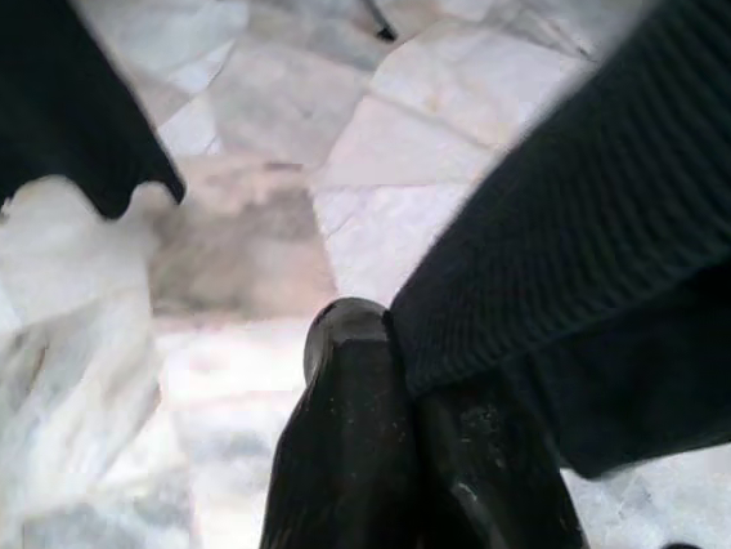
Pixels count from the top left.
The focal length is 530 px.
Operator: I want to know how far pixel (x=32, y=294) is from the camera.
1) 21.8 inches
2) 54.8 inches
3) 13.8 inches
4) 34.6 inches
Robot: 4
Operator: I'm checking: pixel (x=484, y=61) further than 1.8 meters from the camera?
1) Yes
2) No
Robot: 2
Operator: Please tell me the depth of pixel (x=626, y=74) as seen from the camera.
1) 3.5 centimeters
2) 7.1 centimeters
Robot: 2
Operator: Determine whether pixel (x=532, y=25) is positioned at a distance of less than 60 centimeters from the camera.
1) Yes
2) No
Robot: 2
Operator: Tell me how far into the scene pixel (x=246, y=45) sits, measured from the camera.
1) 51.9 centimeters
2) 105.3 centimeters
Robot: 2
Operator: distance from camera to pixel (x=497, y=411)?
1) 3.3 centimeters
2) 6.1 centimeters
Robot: 2
